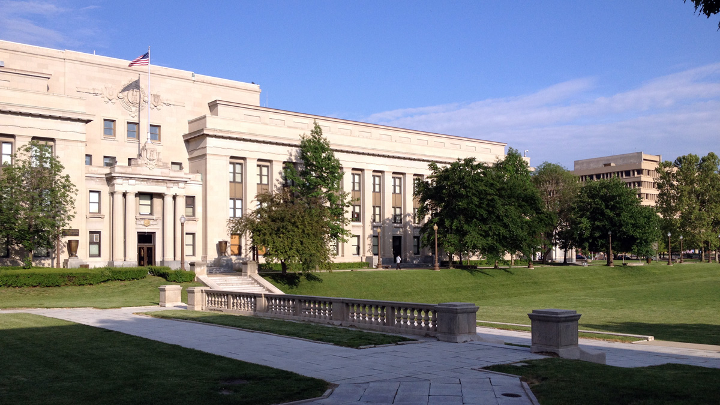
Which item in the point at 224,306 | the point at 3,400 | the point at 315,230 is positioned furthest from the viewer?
the point at 315,230

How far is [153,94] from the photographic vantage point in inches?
2547

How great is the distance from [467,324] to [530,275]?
54.4 m

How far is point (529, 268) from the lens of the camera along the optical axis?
7319 centimetres

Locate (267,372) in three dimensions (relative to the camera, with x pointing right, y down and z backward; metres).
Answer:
(-1.90, 3.51, -12.73)

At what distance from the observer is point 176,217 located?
59.2m

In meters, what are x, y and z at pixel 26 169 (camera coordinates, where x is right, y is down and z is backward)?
(-26.12, -2.58, -48.19)

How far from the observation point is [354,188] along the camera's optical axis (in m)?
76.1

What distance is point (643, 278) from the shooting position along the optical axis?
258ft

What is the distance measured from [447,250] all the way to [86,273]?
36714mm

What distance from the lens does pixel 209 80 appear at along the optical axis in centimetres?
6994

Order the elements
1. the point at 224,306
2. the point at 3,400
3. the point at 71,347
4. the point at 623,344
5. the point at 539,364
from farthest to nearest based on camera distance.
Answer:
the point at 224,306, the point at 623,344, the point at 71,347, the point at 539,364, the point at 3,400

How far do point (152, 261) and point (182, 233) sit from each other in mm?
14678

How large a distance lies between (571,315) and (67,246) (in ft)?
161

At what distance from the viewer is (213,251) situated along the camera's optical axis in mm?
62344

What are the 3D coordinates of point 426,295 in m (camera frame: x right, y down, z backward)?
(6.06, 8.51, -56.34)

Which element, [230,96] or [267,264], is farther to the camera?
[230,96]

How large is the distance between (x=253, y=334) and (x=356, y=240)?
183 feet

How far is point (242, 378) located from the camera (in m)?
12.1

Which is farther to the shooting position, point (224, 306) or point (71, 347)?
point (224, 306)

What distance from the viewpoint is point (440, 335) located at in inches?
711

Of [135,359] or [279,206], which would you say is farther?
[279,206]

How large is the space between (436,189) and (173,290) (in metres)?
42.3
